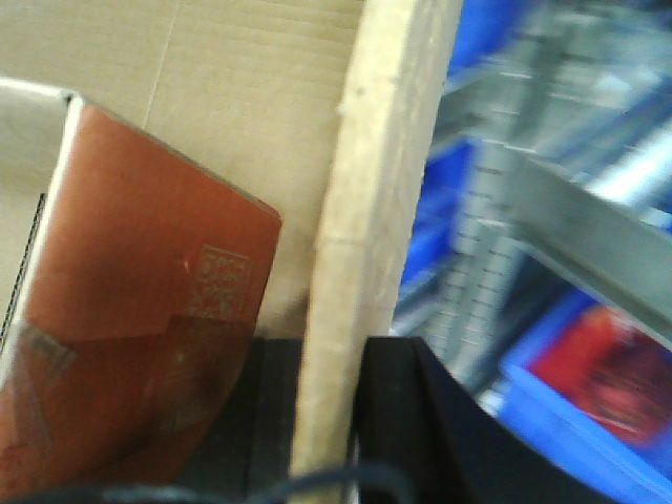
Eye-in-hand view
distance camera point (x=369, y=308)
9 cm
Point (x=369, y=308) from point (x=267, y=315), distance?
17 cm
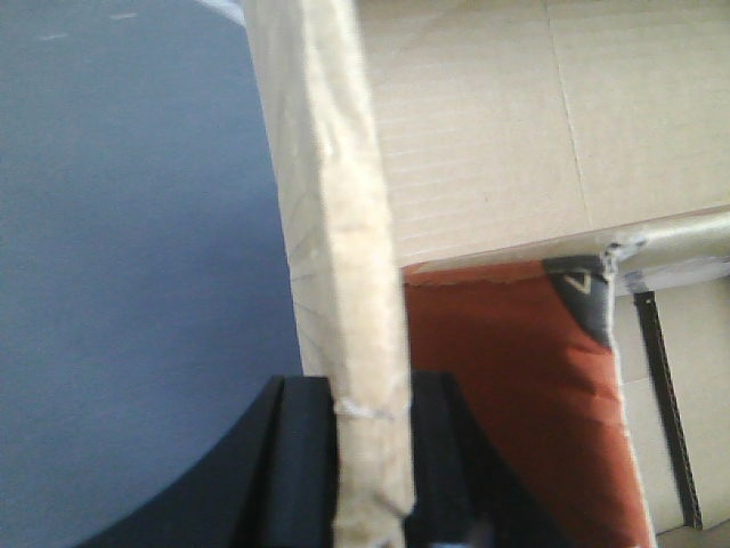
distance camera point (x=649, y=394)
30 cm
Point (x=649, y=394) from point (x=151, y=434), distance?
36 cm
